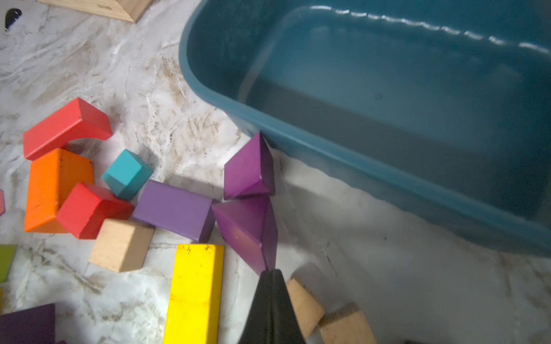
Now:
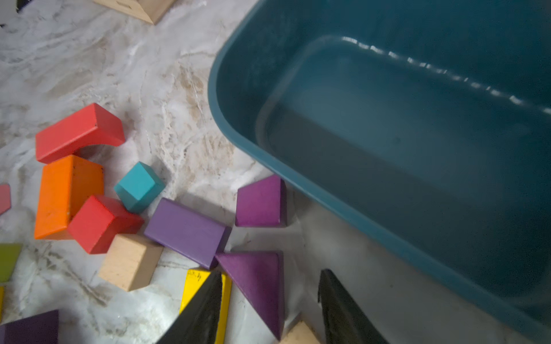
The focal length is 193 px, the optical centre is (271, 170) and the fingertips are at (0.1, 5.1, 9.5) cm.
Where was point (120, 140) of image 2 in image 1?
[107, 133]
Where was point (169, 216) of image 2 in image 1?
[157, 195]
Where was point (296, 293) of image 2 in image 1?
[288, 256]
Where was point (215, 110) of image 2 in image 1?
[188, 74]
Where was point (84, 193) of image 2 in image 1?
[72, 184]
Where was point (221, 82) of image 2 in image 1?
[192, 49]
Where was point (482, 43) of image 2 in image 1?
out of view
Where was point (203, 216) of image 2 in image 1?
[191, 193]
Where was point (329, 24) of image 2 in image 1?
out of view
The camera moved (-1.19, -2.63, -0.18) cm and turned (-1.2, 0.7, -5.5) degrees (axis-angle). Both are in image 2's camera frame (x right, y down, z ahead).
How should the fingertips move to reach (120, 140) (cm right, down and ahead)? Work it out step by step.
In image 1: (107, 133)
Lens distortion: small
With the camera's turn undone = (107, 133) rotated by (1.2, -0.7, 5.5) degrees = (107, 112)
Shift in y = 112 - 140 = -28 px
Pixels from centre = 112 - 170 = -58 px
Depth = (focal length * move down - pixels from centre * move ahead) / shift = (193 * (-2.63) - (-58) * (-0.18)) / (-28) = (-507.59 - 10.44) / (-28) = -518.03 / (-28) = 18.5 cm
Right of the camera ≈ -14.5 cm
Down from the camera ≈ -2.6 cm
From the fingertips = (right, down, depth) - fingertips = (-14.5, -2.6, 18.5) - (0.1, 5.1, 9.5) = (-14.6, -7.7, 9.0) cm
Would the fingertips close on that exact spot? no
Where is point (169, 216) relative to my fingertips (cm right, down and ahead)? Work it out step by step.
In image 1: (157, 195)
Lens distortion: small
With the camera's turn undone = (157, 195) rotated by (1.2, -0.7, 5.5) degrees = (152, 180)
Shift in y = 180 - 216 = -36 px
Pixels from centre = 180 - 170 = 10 px
Depth = (focal length * move down - pixels from centre * move ahead) / shift = (193 * (-2.63) - 10 * (-0.18)) / (-36) = (-507.59 - (-1.8)) / (-36) = -505.79 / (-36) = 14.0 cm
Right of the camera ≈ -7.4 cm
Down from the camera ≈ 3.1 cm
From the fingertips = (right, down, depth) - fingertips = (-7.4, 3.1, 14.0) - (0.1, 5.1, 9.5) = (-7.5, -2.0, 4.5) cm
Would the fingertips close on that exact spot? no
